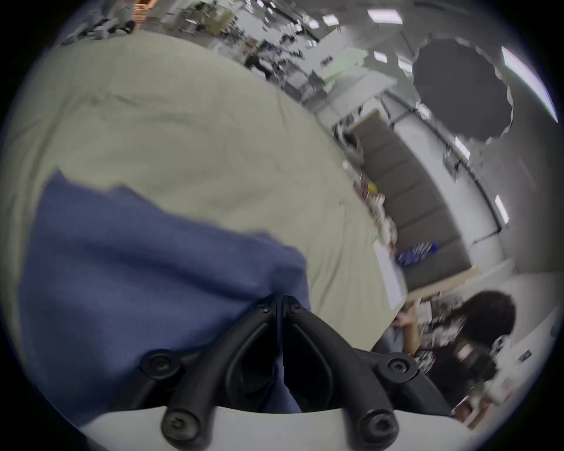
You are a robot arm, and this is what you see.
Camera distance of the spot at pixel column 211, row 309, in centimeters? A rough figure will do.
About 10 cm from the camera.
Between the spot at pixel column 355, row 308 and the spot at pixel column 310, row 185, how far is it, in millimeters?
233 mm or so.
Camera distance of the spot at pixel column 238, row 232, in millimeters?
The camera is 142 mm from the spot at pixel column 238, row 232.
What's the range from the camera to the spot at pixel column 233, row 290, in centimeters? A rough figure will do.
I'd say 11 cm.
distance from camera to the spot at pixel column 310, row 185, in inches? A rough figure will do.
The depth is 12 in.
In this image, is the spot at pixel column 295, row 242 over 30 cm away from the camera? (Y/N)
N
